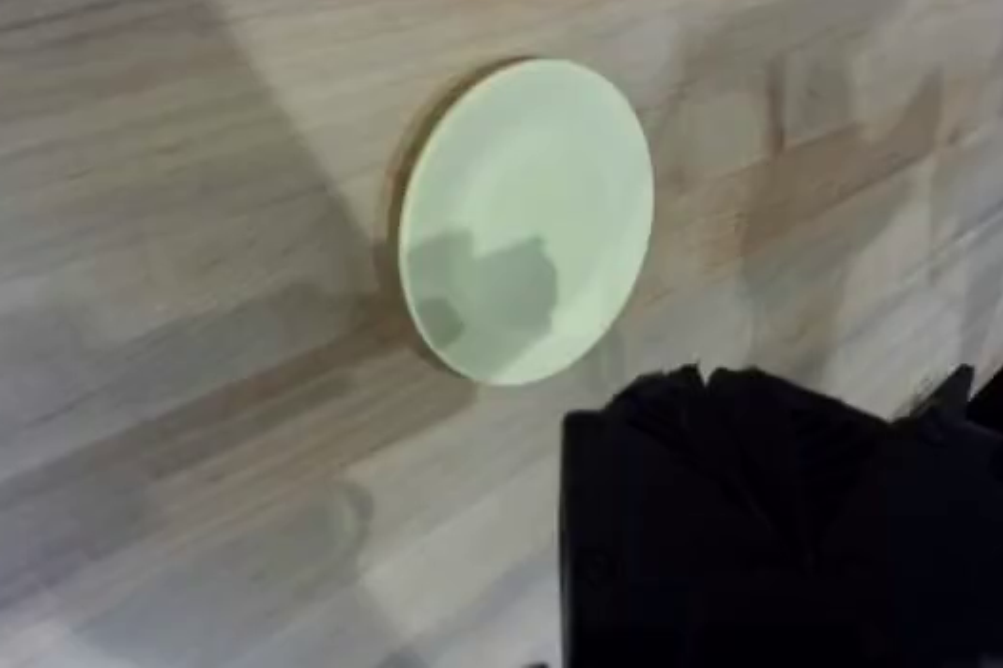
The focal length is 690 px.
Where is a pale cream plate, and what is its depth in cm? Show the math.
Pixel: (528, 195)
Opposite edges: (473, 378), (577, 66)
Apparent span = sqrt((577 - 473)^2 + (378 - 66)^2) = 329 px
Actual span: about 11.4 cm
Depth = focal length * actual span / apparent span = 690 * 11.4 / 329 = 23.9 cm
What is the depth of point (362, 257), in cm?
21.1
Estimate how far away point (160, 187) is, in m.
0.170
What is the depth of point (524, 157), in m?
0.236
